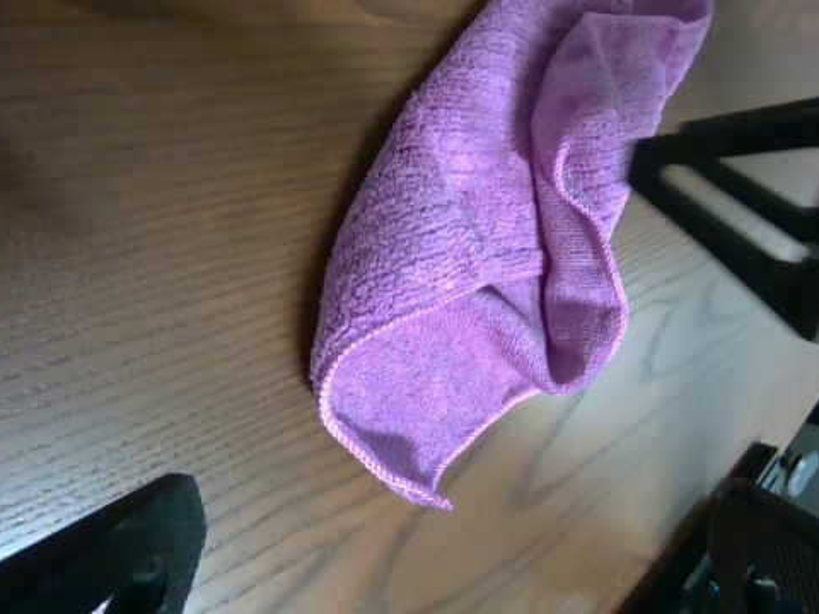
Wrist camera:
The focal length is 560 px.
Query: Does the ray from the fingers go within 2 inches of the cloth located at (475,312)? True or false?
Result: true
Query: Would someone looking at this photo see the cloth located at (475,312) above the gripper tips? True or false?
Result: True.
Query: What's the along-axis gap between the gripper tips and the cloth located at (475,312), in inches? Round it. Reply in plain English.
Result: The fingertips would come level with the cloth located at (475,312) after a forward move of 5 inches.
